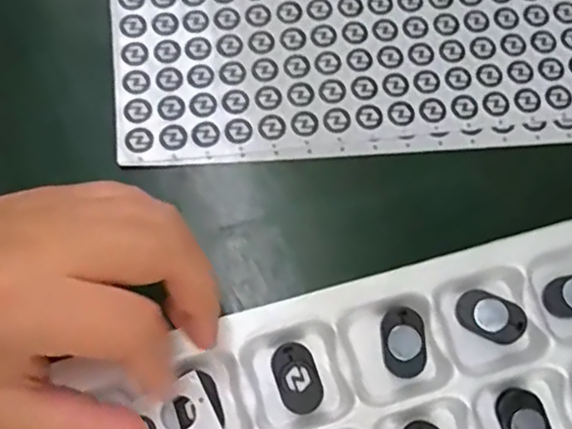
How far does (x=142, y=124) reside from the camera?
305 millimetres

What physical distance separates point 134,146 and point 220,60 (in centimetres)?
6.4

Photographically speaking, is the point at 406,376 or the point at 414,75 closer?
the point at 406,376

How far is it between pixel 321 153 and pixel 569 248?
0.403ft

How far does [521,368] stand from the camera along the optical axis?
244mm

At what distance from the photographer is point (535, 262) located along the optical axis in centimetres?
26.2

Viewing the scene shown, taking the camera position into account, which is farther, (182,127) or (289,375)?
(182,127)

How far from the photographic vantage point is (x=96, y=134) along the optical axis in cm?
33.5

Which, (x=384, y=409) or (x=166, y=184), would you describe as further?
(x=166, y=184)

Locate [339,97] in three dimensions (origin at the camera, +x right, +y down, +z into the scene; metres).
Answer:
(0.028, -0.060, 0.310)

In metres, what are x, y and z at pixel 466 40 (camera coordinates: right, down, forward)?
(0.096, -0.093, 0.319)

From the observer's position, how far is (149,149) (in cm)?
30.2

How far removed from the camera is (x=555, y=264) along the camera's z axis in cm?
26.5

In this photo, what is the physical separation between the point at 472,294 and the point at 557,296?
0.123ft

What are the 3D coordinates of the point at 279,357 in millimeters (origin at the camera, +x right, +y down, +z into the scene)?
(-3, 59, 247)

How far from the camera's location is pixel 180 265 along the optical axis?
0.205 meters

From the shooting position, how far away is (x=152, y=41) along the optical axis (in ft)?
1.048

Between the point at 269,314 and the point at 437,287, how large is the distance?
2.85 inches

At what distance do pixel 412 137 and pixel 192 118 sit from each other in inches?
4.42

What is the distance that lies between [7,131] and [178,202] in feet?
0.350

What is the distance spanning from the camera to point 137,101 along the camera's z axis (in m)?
0.308
